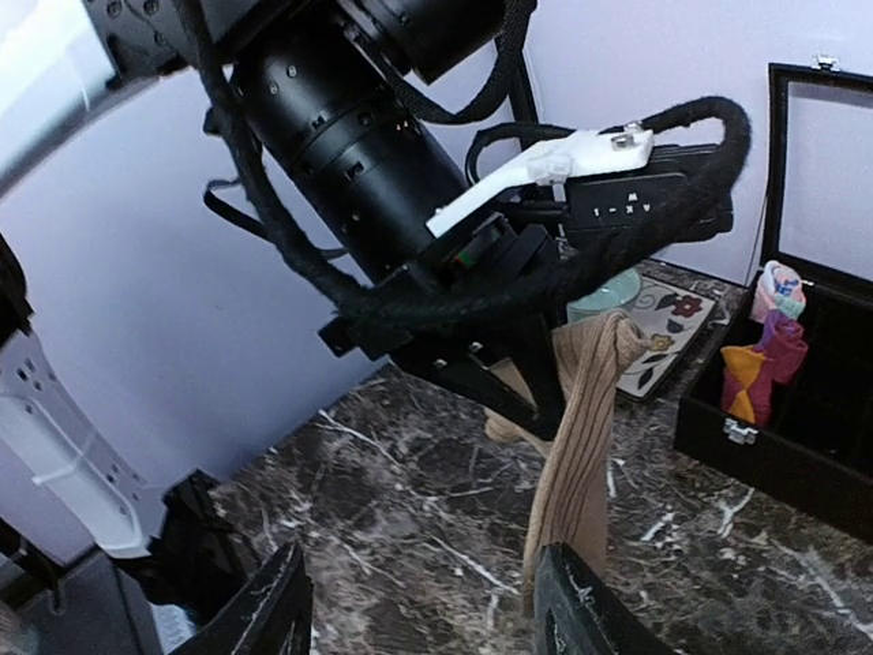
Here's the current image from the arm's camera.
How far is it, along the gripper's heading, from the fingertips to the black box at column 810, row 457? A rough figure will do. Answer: It's 14 centimeters.
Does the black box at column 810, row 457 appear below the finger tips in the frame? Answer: No.
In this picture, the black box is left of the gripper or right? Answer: Hmm, right.
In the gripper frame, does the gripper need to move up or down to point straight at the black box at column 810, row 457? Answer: Move the gripper down.
